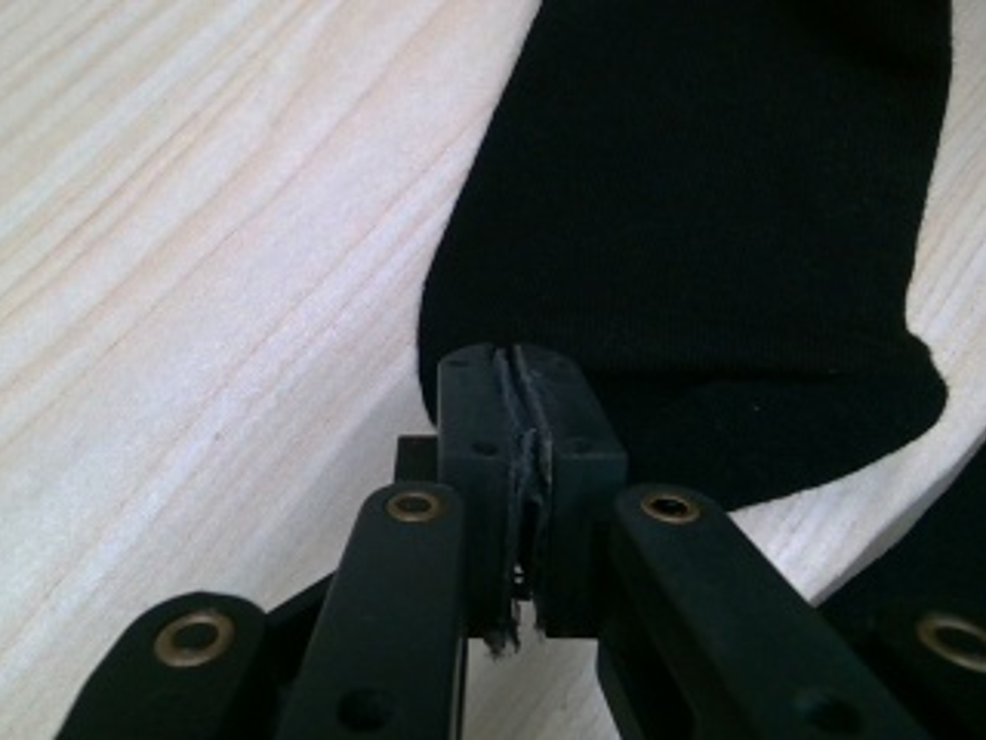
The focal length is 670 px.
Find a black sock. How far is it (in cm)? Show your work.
Pixel: (679, 238)
Endpoints: (442, 249), (911, 253)
Size in the image = sqrt((911 - 442)^2 + (253 - 249)^2) = 469 px
True size: about 8.9 cm
Distance = focal length * true size / size in the image = 670 * 8.9 / 469 = 12.7 cm
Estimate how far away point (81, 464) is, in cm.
11.4
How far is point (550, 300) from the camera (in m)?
0.11
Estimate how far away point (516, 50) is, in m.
0.14
